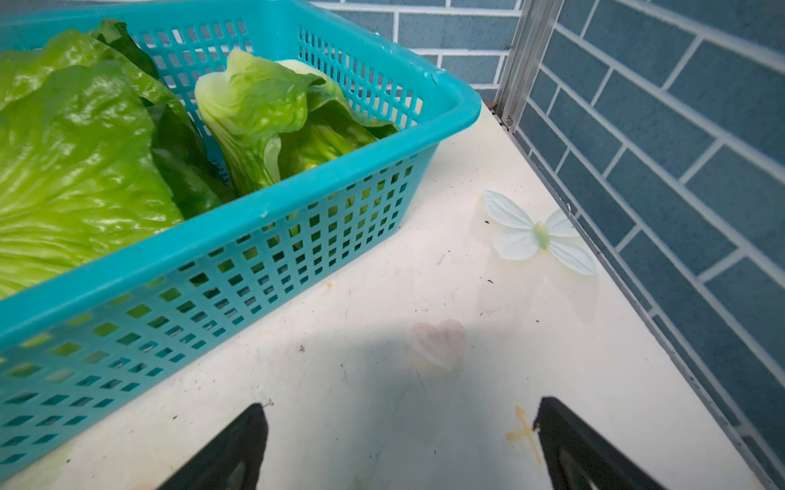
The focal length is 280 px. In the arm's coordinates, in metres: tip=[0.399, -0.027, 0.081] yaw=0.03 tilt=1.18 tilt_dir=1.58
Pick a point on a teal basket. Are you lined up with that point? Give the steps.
Teal basket: pixel (104, 329)
Going straight down, the gripper lands at: (391, 445)
Offset right in the image ≈ -0.111 m
Offset up in the image ≈ 0.023 m
Image right, in the arm's axes = (cos(yaw), sin(yaw)) = (cos(0.03), sin(0.03)) = (1.000, 0.030)
Image up, in the arm's axes = (-sin(yaw), cos(yaw)) = (-0.030, 1.000)
Move = offset right · image right + offset up · image up = -0.111 · (1.000, 0.030) + 0.023 · (-0.030, 1.000) = (-0.112, 0.020) m
New position = tip + move = (0.399, -0.027) + (-0.112, 0.020) = (0.287, -0.007) m
Distance to move = √((-0.112)² + 0.020²) = 0.114 m
Lined up (within 0.02 m)? 0.114 ≥ 0.02, so no
